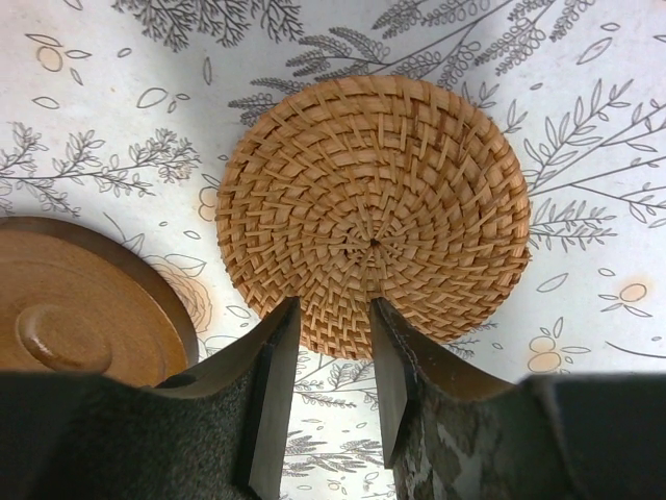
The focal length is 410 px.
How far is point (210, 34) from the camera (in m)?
0.117
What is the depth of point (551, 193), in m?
0.131
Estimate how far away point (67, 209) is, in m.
0.149
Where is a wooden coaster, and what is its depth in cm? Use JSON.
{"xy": [86, 307], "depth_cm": 16.1}
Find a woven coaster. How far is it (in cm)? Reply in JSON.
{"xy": [373, 186], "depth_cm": 13.0}
